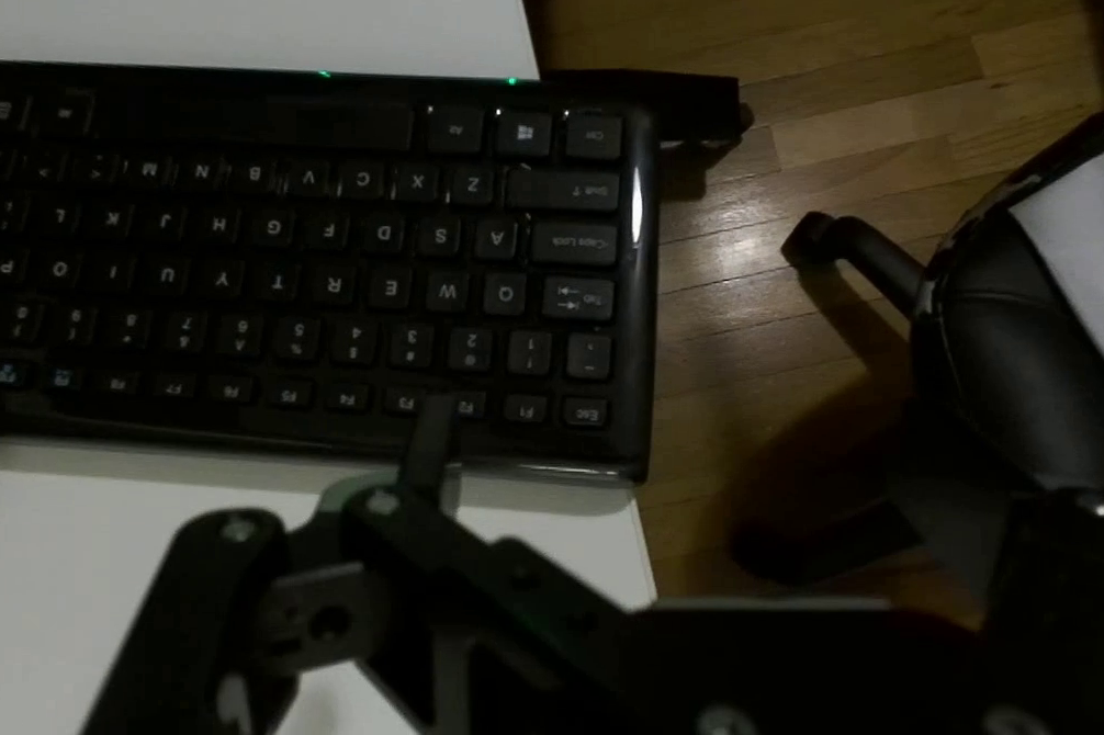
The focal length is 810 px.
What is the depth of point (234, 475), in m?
0.279
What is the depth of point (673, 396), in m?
1.021
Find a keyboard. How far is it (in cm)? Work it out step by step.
Location: (175, 256)
Opposite edges: (223, 446), (238, 71)
Apparent size = sqrt((238 - 223)^2 + (446 - 71)^2) = 375 px
Actual size: about 13.6 cm
Distance from the camera = focal length * actual size / apparent size = 810 * 13.6 / 375 = 29.4 cm
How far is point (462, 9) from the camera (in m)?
0.305
